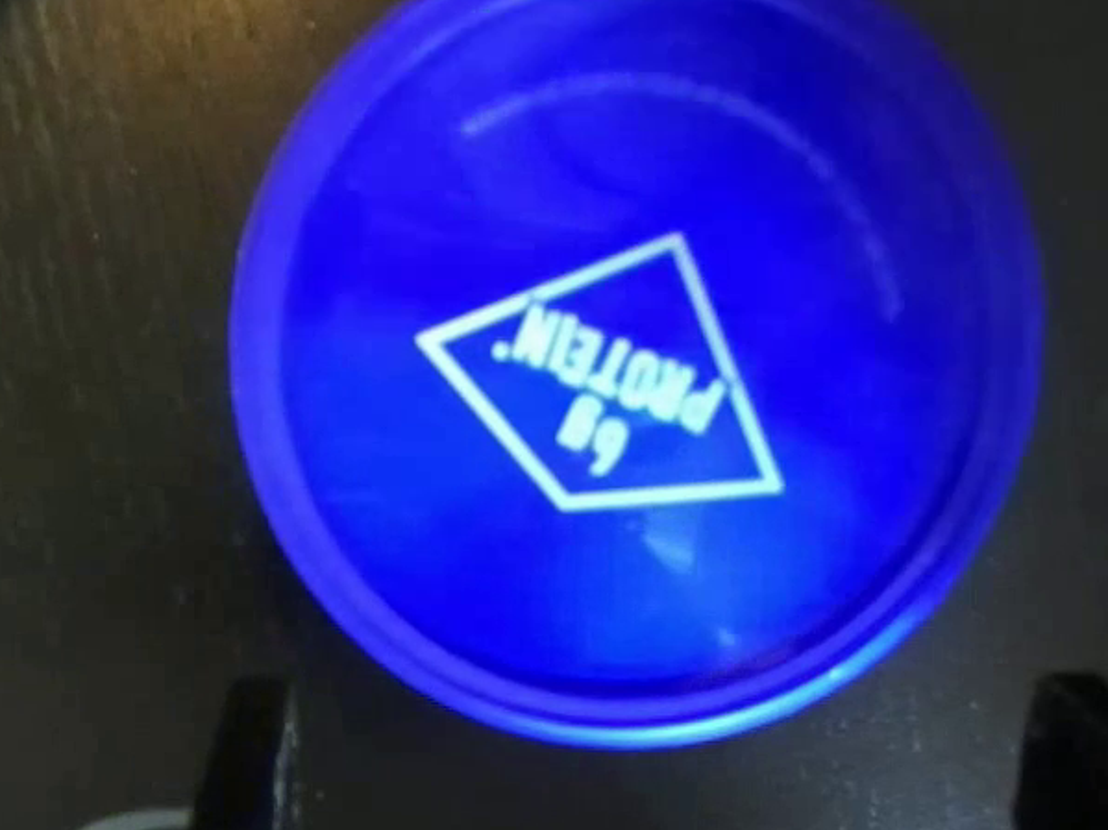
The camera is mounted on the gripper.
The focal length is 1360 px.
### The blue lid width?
~8.5 centimetres.

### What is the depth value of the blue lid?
~14.5 centimetres.

